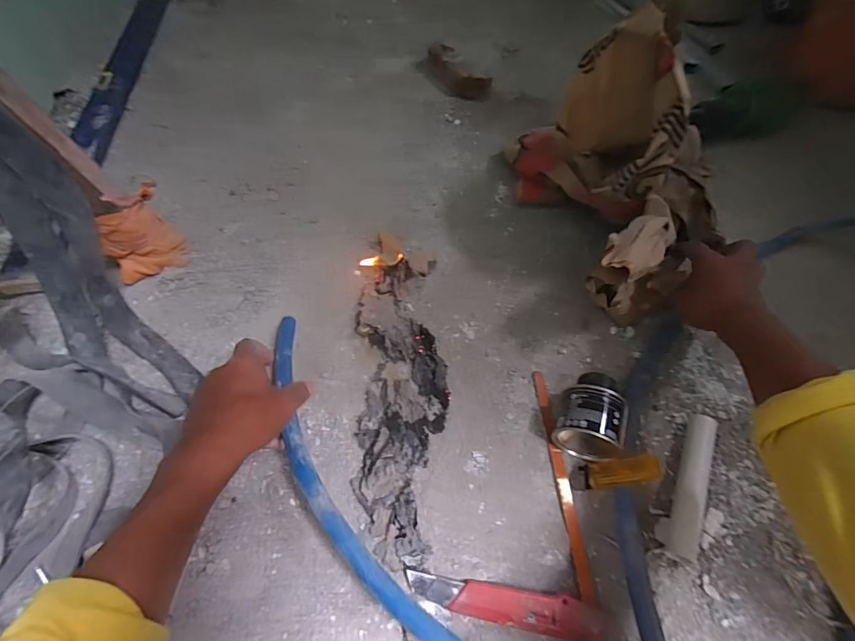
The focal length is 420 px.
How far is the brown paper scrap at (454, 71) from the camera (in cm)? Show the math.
Opposite edges: (427, 49), (488, 96)
Physical size ≈ 15.9 cm
Size in pixels = √((488 − 427)² + (96 − 49)²) = 77 px
Depth = focal length × physical size ÷ size in pixels = 420 × 15.9 ÷ 77 = 86.7 cm
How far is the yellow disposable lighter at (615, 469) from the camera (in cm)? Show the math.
Opposite edges: (569, 478), (661, 467)
Physical size ≈ 9.2 cm
Size in pixels = √((661 − 569)² + (478 − 467)²) = 93 px
Depth = focal length × physical size ÷ size in pixels = 420 × 9.2 ÷ 93 = 41.5 cm
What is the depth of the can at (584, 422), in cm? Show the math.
Opposite edges: (588, 372), (588, 461)
Physical size ≈ 9.4 cm
Size in pixels = 461 − 372 = 89 px
Depth = focal length × physical size ÷ size in pixels = 420 × 9.4 ÷ 89 = 44.4 cm
